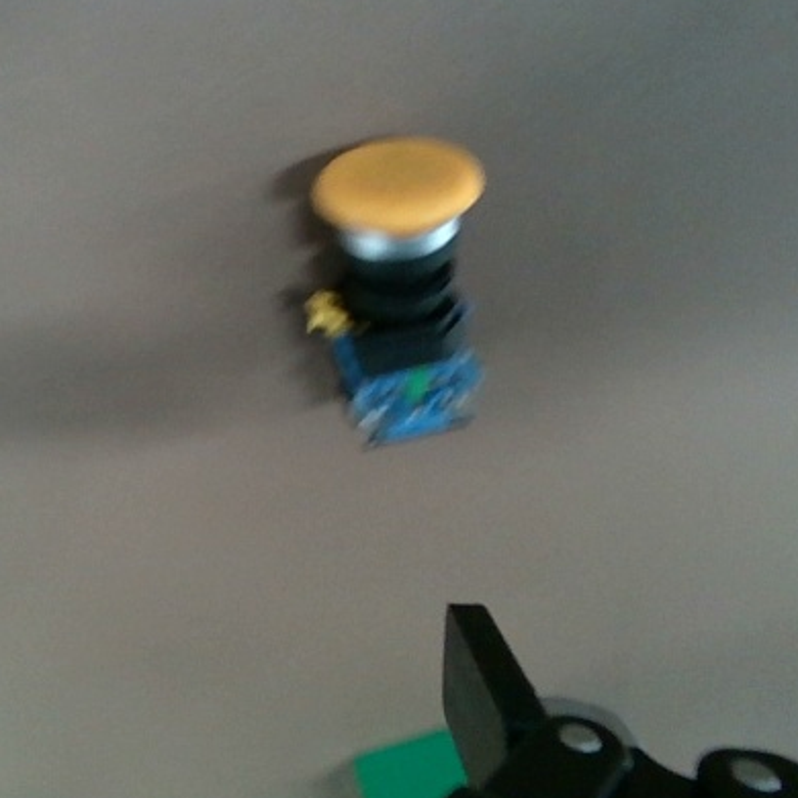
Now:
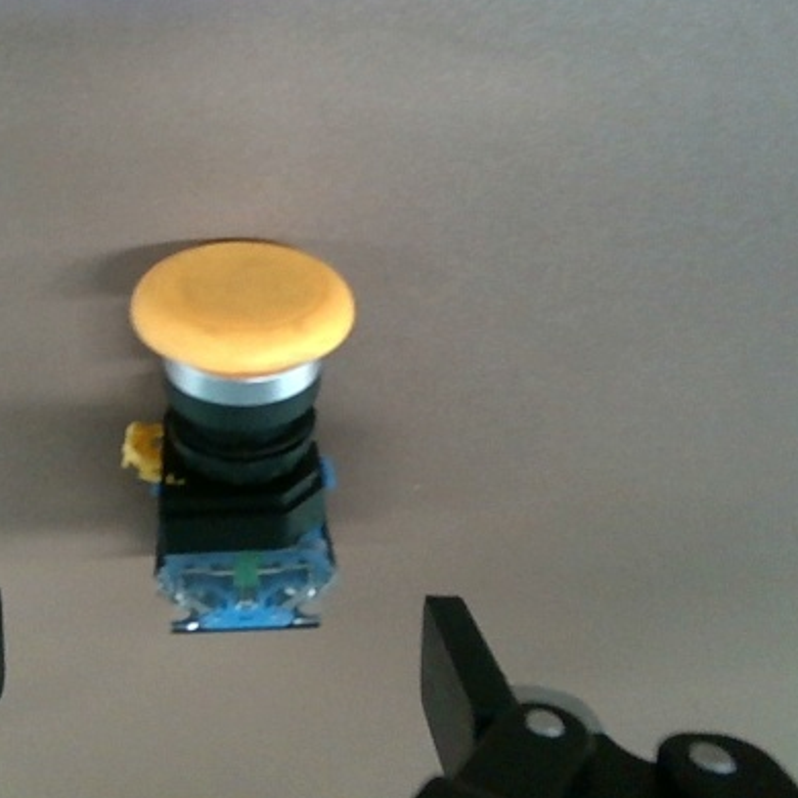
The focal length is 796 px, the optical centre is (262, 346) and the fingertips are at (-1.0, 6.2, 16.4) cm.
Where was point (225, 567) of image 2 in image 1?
[399, 388]
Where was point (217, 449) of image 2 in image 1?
[388, 297]
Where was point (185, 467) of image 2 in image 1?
[366, 316]
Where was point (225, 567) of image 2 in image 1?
[399, 388]
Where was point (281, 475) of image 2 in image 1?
[436, 309]
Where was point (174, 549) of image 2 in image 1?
[360, 382]
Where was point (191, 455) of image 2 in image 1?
[369, 307]
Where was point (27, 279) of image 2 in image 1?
[222, 198]
